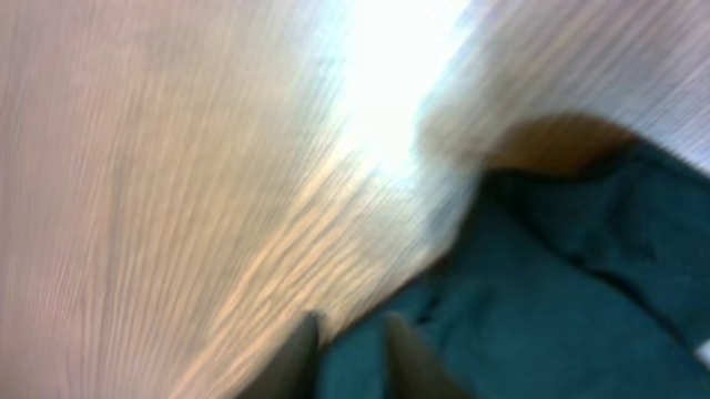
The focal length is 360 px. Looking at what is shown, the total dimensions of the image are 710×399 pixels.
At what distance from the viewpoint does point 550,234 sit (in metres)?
0.151

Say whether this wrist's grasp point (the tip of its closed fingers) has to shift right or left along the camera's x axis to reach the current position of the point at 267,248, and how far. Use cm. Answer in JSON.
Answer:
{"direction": "left", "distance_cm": 5.6}

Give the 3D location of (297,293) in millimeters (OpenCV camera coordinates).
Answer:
(-37, 65, 247)

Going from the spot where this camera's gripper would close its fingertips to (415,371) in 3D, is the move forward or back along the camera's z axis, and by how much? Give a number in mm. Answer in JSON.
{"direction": "back", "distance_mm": 32}

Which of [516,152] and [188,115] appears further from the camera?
[188,115]

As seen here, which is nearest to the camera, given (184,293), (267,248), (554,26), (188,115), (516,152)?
(554,26)

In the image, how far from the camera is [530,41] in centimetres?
15.2

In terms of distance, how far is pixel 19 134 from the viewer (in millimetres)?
272

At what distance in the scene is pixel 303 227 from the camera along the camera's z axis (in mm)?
225

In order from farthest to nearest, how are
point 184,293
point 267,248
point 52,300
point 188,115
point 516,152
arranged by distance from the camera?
point 52,300
point 184,293
point 267,248
point 188,115
point 516,152

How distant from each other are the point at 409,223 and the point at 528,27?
10.9 centimetres

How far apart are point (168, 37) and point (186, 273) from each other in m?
0.166

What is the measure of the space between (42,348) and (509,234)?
49.1cm

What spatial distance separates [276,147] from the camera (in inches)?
8.24

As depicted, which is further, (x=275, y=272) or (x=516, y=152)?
(x=275, y=272)

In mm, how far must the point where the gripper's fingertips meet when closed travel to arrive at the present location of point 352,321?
155

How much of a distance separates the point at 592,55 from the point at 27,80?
1.121ft

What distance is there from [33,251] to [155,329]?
136 millimetres

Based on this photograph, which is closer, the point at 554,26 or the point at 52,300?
the point at 554,26

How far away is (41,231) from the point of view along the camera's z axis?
1.016 feet

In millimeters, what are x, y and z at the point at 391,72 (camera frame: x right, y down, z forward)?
(19, -61, 174)

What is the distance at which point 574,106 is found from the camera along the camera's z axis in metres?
0.157

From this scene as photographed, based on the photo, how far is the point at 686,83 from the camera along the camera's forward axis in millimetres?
142

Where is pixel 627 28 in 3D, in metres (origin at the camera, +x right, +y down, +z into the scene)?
(0.109, -0.067, 0.141)

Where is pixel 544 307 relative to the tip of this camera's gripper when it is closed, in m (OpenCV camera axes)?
(0.088, 0.016, 0.069)

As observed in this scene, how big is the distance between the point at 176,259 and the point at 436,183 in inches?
7.96

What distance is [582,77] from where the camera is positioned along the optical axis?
0.498 feet
